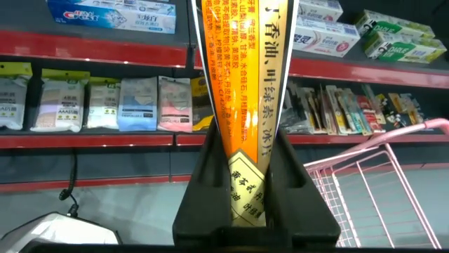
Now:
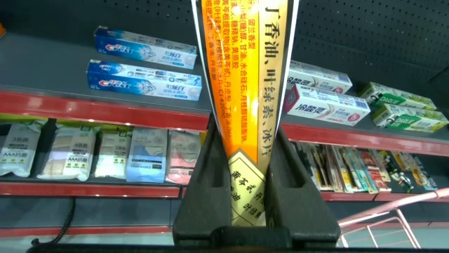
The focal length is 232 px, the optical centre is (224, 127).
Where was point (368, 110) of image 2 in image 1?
[358, 37]
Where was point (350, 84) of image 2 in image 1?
[340, 11]
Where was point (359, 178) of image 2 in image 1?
[354, 120]
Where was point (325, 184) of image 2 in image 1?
[319, 127]
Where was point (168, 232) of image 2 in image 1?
[169, 181]
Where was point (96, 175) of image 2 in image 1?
[89, 126]
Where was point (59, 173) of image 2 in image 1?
[52, 125]
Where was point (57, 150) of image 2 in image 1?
[47, 103]
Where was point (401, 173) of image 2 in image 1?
[397, 115]
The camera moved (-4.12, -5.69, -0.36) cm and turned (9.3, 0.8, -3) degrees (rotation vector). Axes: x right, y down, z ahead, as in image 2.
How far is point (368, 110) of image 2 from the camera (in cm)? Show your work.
Match in image 1: (358, 37)
Lens distortion: small
Without the rotation = (358, 37) rotated by (-9.3, -0.8, 3) degrees = (351, 85)
Shift in y = 85 - 110 = -25 px
Pixels from centre = 85 - 127 = -42 px
Depth = (focal length * move down - pixels from centre * move ahead) / shift = (232 * (-5.69) - (-42) * (-0.36)) / (-25) = (-1320.08 - 15.12) / (-25) = -1335.2 / (-25) = 53.4 cm
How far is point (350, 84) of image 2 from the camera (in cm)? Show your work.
Match in image 1: (340, 11)
Lens distortion: small
Without the rotation = (340, 11) rotated by (-9.3, -0.8, 3) degrees = (334, 61)
Shift in y = 61 - 84 = -23 px
Pixels from centre = 61 - 127 = -66 px
Depth = (focal length * move down - pixels from centre * move ahead) / shift = (232 * (-5.69) - (-66) * (-0.36)) / (-23) = (-1320.08 - 23.76) / (-23) = -1343.84 / (-23) = 58.4 cm
